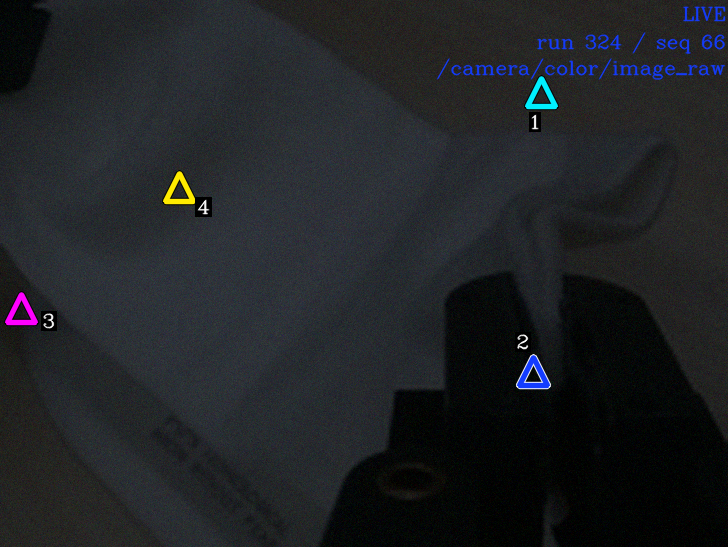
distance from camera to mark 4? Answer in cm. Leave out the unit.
19.3
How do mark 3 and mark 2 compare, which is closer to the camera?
mark 2
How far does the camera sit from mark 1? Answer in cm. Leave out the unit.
22.5
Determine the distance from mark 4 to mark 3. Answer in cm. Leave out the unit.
7.3
